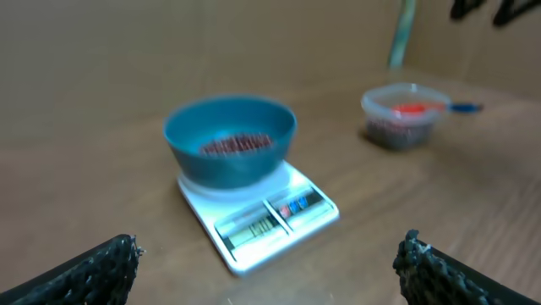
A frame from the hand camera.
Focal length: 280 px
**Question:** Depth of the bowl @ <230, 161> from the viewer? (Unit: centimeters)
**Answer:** 28.9 centimeters from the camera.

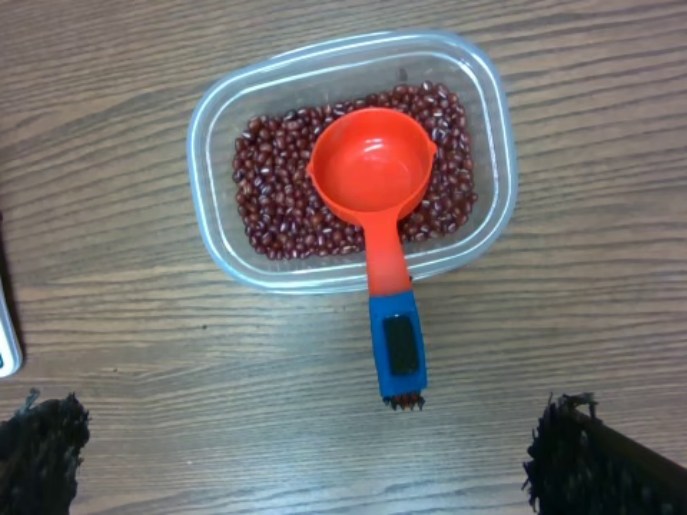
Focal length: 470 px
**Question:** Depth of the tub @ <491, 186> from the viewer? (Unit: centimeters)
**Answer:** 23.4 centimeters from the camera.

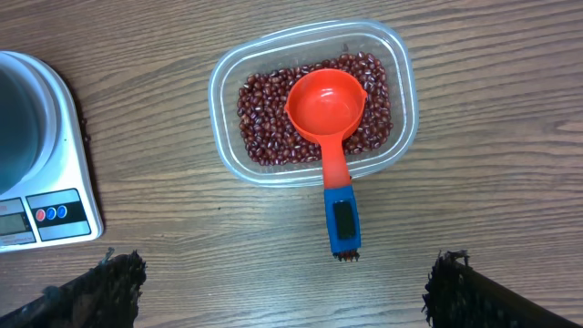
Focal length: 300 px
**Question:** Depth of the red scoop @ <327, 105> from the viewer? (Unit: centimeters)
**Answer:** 26.6 centimeters from the camera.

